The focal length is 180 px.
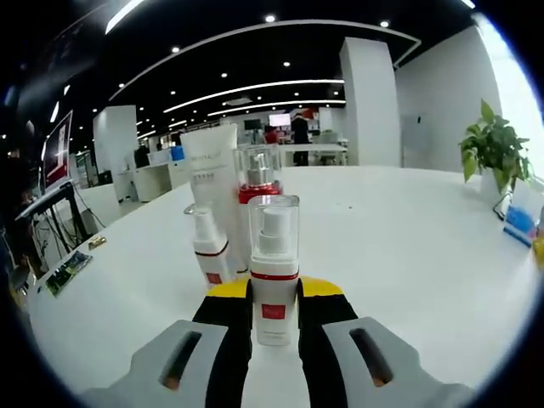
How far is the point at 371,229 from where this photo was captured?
0.299 m

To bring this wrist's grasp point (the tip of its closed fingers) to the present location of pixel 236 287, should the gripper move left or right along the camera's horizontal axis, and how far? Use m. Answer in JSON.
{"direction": "left", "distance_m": 0.031}

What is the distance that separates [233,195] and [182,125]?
609.5 cm

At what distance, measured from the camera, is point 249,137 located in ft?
17.136

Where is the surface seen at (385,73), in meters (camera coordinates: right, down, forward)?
(1.635, -1.854, 1.742)

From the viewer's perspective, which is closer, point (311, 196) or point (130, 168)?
point (311, 196)

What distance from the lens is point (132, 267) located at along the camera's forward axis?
228 millimetres

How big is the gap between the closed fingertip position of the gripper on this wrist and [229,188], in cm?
8.7

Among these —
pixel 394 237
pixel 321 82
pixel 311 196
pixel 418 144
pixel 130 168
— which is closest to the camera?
pixel 394 237

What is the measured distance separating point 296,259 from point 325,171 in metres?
0.772

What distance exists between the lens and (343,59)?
2093 mm

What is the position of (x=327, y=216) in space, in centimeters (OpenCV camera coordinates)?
(11.6, 3.4, 37.2)

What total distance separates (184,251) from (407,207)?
1.664ft

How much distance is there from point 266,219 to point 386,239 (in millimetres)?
268

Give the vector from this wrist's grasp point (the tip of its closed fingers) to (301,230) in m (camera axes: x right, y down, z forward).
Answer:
(0.040, 0.001, 0.199)

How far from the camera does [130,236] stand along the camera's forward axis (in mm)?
334

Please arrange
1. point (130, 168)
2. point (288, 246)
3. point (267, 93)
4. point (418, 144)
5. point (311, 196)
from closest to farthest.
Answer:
point (288, 246)
point (311, 196)
point (418, 144)
point (130, 168)
point (267, 93)

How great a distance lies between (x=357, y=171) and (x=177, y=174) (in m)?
2.729

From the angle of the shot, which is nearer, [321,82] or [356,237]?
[356,237]

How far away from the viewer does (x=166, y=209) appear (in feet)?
1.640

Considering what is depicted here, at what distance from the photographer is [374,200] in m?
0.431

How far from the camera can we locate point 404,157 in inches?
100.89

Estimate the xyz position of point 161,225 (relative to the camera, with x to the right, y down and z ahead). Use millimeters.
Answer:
(-285, 64, 390)

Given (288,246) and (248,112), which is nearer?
(288,246)

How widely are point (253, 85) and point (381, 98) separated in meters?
3.650

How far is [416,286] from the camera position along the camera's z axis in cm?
15.1

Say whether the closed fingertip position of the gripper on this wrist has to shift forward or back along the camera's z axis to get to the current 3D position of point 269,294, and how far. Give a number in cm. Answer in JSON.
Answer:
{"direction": "back", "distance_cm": 3.1}
